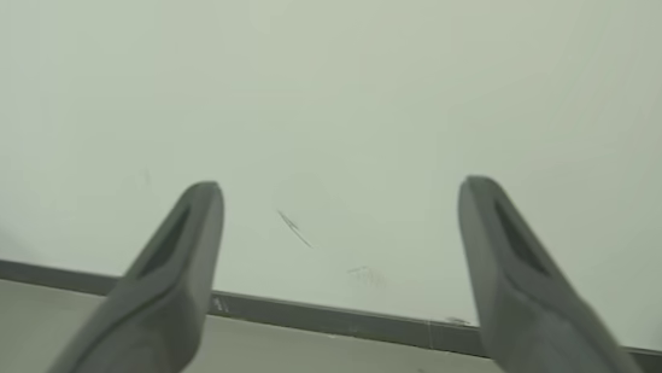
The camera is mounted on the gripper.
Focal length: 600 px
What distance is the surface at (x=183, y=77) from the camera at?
64.5 cm
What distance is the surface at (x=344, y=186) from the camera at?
64.3 cm
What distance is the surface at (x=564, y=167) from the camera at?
53.5 cm
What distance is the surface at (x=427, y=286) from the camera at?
67.7 cm
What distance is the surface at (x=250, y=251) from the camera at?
76.0 cm
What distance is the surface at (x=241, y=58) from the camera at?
60.2 cm
